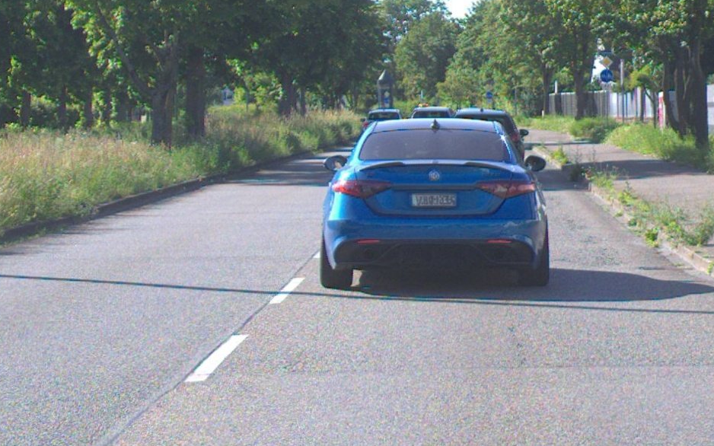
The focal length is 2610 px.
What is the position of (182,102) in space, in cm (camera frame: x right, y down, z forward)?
(-406, -279, 6075)

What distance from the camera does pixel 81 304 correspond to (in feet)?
66.4

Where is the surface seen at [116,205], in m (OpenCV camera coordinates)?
(-3.24, -0.24, 35.34)

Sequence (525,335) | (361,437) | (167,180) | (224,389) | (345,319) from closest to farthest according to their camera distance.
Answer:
(361,437), (224,389), (525,335), (345,319), (167,180)

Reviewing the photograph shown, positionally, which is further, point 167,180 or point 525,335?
point 167,180

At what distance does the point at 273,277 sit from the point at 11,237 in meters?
6.42

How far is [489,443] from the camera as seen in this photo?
11238mm

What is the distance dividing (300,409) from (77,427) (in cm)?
113

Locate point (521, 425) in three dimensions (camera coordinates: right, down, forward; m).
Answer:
(0.75, 0.91, 11.88)

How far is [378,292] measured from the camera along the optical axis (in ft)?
69.5

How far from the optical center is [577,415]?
12079 mm

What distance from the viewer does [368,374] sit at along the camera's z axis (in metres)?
14.7

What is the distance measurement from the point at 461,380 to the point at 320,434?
2.45m

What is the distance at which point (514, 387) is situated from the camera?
13.6 meters

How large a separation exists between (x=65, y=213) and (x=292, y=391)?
783 inches

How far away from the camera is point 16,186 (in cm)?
3118

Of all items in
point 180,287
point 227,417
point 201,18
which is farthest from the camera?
point 201,18

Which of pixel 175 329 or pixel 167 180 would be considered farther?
pixel 167 180

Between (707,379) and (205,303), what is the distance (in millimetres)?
7149

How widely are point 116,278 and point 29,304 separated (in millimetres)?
2862

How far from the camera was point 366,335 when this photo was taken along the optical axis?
17140mm

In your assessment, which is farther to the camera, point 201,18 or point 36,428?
point 201,18

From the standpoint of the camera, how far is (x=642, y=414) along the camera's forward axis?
39.9 feet
